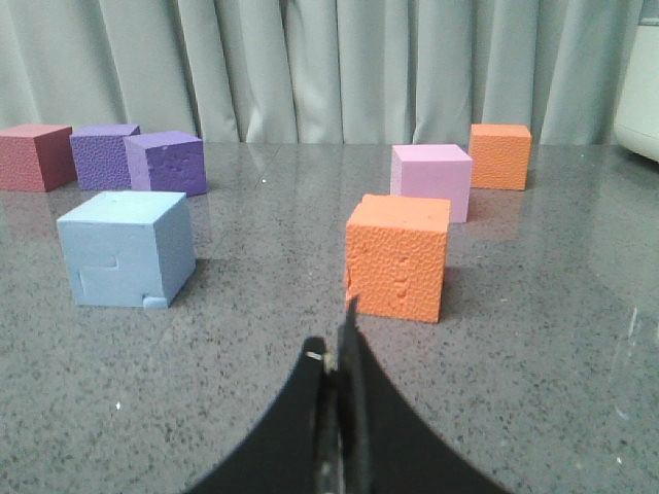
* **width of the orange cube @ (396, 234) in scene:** 58 mm.
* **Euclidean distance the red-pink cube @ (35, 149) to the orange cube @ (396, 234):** 427 mm.
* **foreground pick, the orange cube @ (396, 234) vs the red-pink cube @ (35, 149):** The orange cube.
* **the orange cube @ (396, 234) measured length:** 82 mm.
